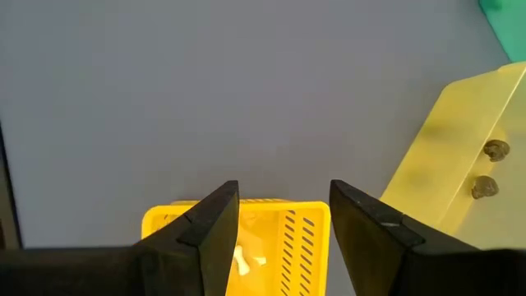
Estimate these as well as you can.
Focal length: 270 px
Prompt: what in-plane offset gets the end effector aligned with the small yellow basket seen at column 263, row 236 in the wrist cam view
(Unit: mm)
Response: 10 mm to the left, 93 mm down

Prompt: In the direction the gripper is pointing, how far off is the small yellow basket seen at column 263, row 236, in mm?
Response: 86 mm

